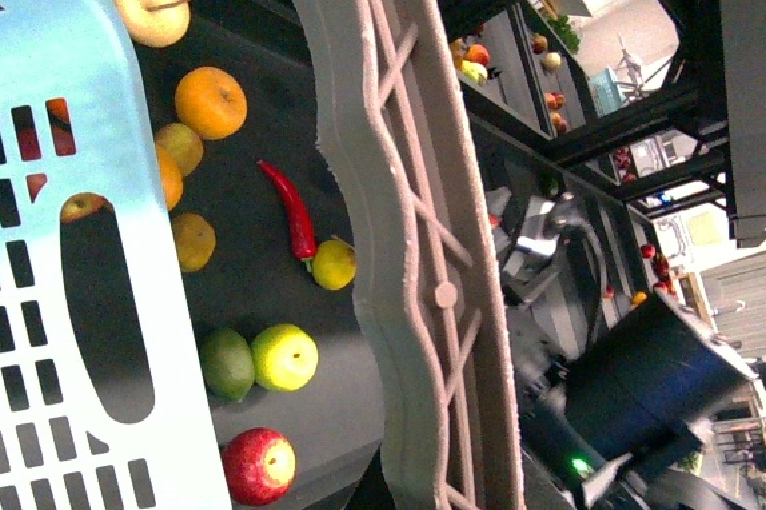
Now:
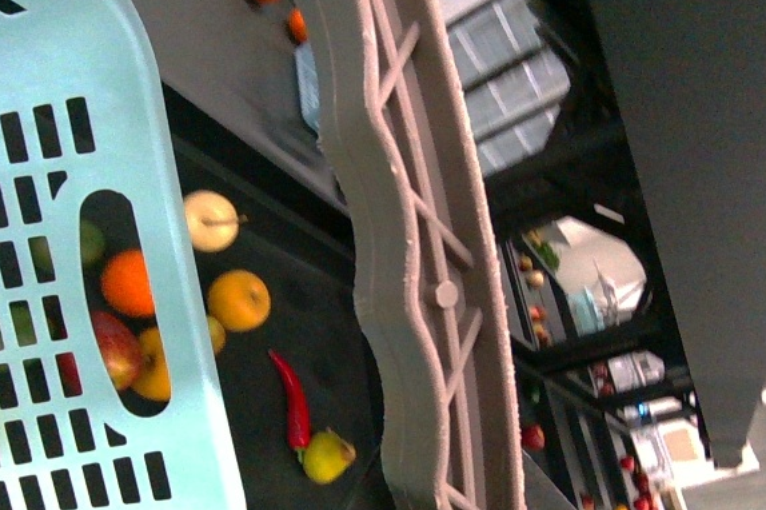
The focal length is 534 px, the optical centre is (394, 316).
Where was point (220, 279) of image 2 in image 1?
[184, 80]
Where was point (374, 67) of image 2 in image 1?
moved
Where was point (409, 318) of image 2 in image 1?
moved
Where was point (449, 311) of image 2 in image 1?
moved
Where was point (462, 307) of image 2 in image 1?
moved
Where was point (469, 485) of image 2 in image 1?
on the gripper
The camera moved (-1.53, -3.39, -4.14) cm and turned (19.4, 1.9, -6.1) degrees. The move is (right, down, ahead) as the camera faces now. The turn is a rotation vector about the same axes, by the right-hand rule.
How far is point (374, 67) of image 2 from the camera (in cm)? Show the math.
Same point in image 1: it moved, so can't triangulate
Depth ≈ 6.5 cm
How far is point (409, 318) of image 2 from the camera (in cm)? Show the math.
Same point in image 1: it moved, so can't triangulate
Depth ≈ 6.4 cm
